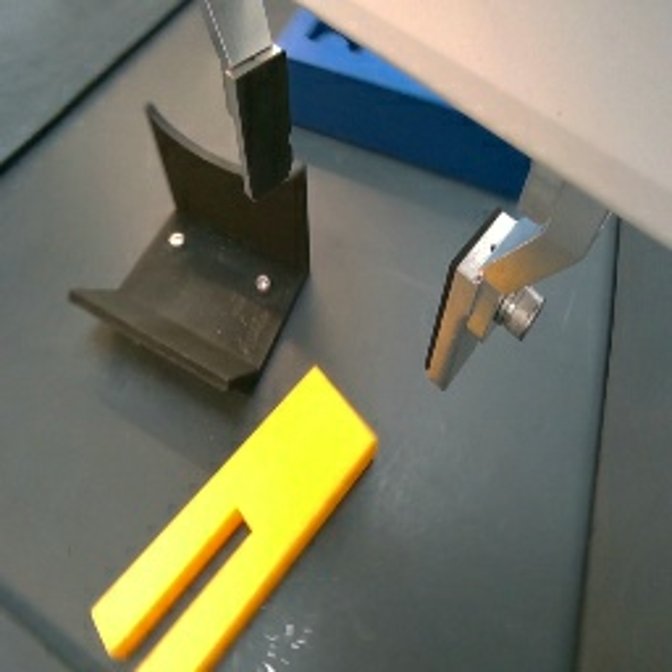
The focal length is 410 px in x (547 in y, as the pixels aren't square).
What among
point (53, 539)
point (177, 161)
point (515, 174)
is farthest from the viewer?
point (515, 174)

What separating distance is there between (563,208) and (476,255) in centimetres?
2.9

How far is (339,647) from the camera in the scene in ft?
0.68

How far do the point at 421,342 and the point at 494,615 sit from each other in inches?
5.11

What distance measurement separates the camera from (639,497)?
0.21 m

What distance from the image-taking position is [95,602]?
216 mm

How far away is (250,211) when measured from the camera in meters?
0.29

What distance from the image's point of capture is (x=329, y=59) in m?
0.34

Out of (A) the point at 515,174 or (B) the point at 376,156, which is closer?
(A) the point at 515,174

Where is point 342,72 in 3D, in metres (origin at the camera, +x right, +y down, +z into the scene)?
(0.012, -0.163, 0.335)

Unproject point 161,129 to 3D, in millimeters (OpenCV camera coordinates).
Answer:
(-114, -106, 278)

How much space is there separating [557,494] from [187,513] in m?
0.21

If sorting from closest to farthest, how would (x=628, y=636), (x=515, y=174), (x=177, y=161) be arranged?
(x=628, y=636)
(x=177, y=161)
(x=515, y=174)

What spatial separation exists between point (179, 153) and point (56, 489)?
7.08 inches

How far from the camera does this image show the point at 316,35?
1.238 feet

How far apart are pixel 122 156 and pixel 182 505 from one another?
25.8 cm

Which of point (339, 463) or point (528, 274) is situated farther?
point (339, 463)

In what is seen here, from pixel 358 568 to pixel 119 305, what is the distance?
0.19 metres

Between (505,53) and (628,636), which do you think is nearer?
(505,53)

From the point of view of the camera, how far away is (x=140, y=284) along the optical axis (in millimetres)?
298

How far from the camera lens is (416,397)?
0.872 feet

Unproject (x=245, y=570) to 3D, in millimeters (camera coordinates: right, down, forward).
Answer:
(-41, 88, 203)

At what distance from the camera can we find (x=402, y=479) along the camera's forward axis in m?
0.24
